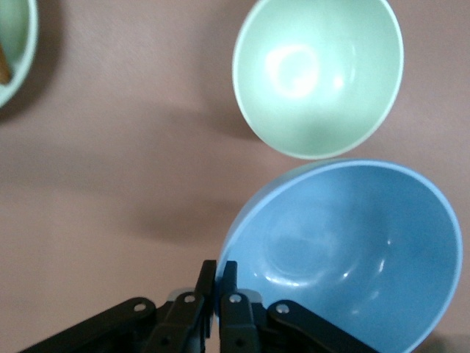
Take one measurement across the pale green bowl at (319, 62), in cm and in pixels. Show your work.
Real size ≈ 13.4 cm
Edge pixels: (233, 79), (400, 79)
Size in the image = 400 − 233 = 167 px
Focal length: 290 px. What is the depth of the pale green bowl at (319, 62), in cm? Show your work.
Distance = focal length × real size ÷ size in the image = 290 × 13.4 ÷ 167 = 23.3 cm
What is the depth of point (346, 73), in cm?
25.3
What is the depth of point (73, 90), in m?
0.251
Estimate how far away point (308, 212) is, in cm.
17.8
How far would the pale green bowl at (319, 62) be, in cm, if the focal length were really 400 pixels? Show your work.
Distance = focal length × real size ÷ size in the image = 400 × 13.4 ÷ 167 = 32.1 cm
